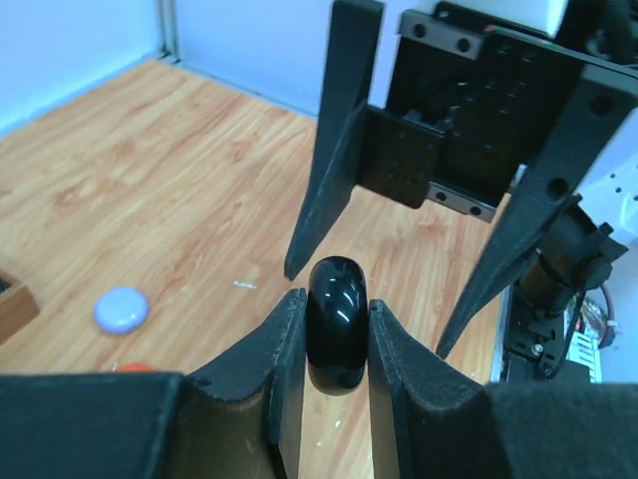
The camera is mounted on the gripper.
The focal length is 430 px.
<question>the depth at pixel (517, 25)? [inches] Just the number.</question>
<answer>6.3</answer>
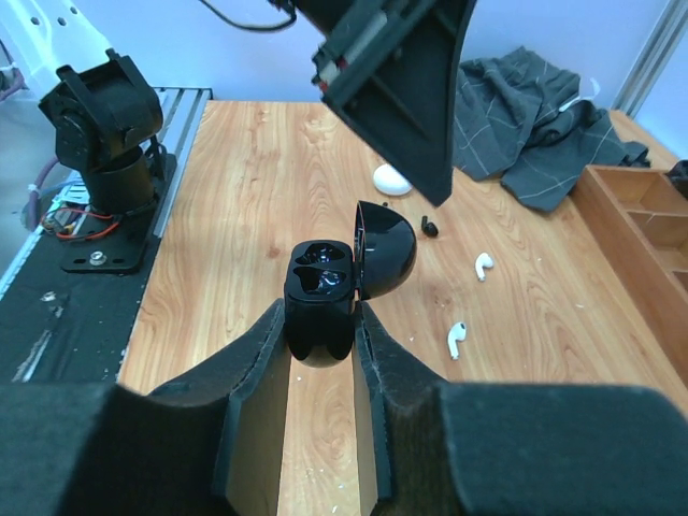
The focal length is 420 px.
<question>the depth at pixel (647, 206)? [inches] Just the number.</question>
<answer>19.7</answer>
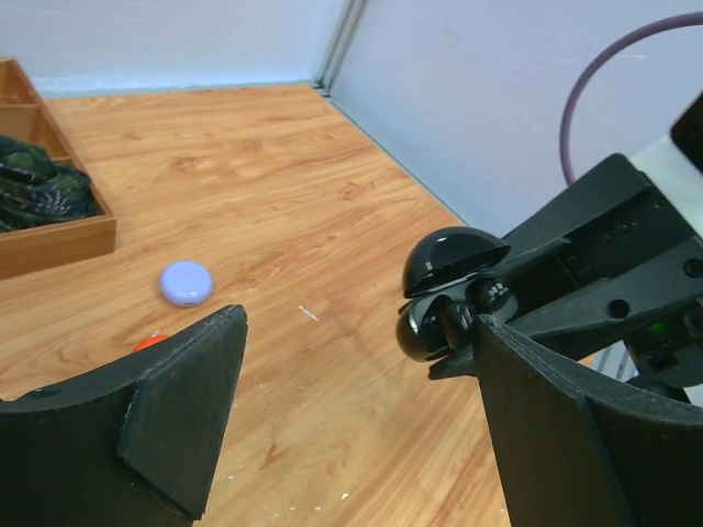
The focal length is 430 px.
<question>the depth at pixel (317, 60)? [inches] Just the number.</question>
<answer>34.3</answer>
